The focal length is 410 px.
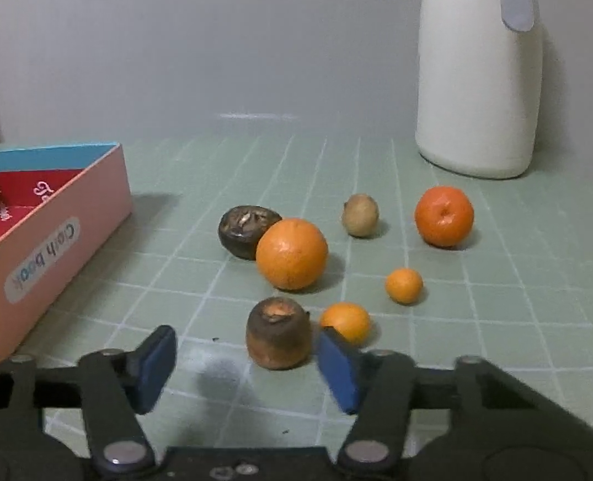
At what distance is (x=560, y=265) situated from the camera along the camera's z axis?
0.753ft

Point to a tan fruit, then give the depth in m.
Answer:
(360,214), 0.250 m

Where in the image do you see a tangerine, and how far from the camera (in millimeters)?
(444, 216), 235 millimeters

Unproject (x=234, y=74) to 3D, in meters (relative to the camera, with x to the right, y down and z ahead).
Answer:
(-0.072, -0.204, 0.471)

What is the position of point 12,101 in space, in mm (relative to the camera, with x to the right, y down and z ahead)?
(-477, -242, 547)

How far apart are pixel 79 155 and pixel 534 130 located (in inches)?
15.81

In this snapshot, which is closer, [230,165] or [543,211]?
[543,211]

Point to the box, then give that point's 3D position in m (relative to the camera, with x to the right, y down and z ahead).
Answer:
(36, 249), at (-0.135, 0.005, 0.183)

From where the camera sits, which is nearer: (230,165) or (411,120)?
(230,165)

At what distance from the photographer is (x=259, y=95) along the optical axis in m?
0.48

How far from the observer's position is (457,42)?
298 millimetres

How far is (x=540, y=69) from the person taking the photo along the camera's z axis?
30.3 centimetres

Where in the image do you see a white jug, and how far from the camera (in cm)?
(478, 56), 29.2 cm

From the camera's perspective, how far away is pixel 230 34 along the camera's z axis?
446 mm

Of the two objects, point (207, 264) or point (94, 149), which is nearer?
point (207, 264)

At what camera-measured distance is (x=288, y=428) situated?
0.469ft

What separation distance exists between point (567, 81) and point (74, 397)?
53.5 centimetres

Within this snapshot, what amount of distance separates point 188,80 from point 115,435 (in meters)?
0.50

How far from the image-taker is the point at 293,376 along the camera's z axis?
0.17 m

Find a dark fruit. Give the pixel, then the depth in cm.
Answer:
(247, 229), 23.5 cm

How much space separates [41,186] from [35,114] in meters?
0.37

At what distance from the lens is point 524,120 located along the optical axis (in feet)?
1.04
